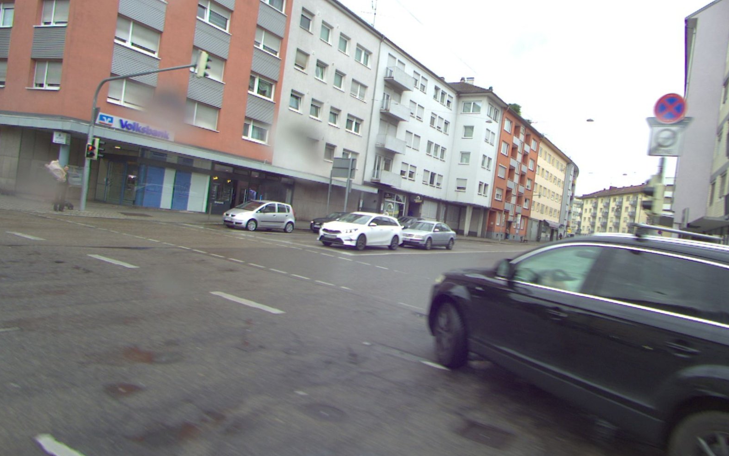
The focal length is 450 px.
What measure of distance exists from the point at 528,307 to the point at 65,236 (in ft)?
38.6

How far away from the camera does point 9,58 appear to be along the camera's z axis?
74.2 feet

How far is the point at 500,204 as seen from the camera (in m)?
57.1

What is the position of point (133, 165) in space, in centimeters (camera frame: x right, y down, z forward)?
(-1374, -359, 2821)

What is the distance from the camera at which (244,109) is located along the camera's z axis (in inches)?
1119

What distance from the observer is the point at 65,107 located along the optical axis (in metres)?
21.1

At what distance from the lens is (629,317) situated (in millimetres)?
3303

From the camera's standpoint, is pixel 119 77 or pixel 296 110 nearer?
pixel 119 77

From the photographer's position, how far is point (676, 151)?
8.54 m

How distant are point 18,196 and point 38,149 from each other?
7.70 feet

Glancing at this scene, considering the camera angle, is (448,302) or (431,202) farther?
(431,202)

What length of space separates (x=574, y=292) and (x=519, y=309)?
0.54 m

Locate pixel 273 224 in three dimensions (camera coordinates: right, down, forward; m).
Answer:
(-4.57, -0.21, 23.38)

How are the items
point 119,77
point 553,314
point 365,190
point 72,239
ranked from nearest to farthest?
point 553,314
point 72,239
point 119,77
point 365,190

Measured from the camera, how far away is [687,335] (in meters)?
2.84

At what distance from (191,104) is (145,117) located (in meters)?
2.84

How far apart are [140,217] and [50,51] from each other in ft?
26.8

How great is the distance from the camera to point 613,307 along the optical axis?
3386mm

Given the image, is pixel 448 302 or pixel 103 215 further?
pixel 103 215

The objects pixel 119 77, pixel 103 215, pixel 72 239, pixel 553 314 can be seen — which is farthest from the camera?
pixel 103 215

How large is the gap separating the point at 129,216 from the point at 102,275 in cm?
1530

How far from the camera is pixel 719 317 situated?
2.68 metres

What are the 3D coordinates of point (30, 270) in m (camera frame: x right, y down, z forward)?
(-5.08, 0.61, 7.36)
